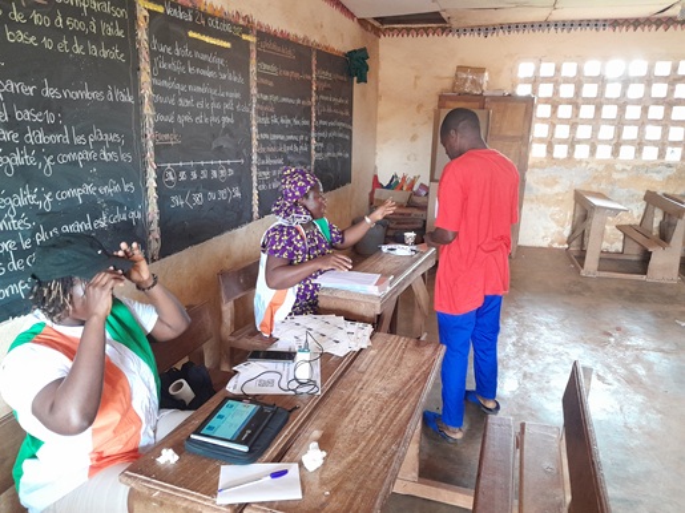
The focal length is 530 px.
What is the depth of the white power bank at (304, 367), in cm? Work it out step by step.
Edges: (303, 348), (303, 382)
Actual span ≈ 11.4 cm
Span in the image = 382 - 348 = 34 px
Distance from the camera = focal length · actual span / span in the image = 530 · 11.4 / 34 = 177.7 cm
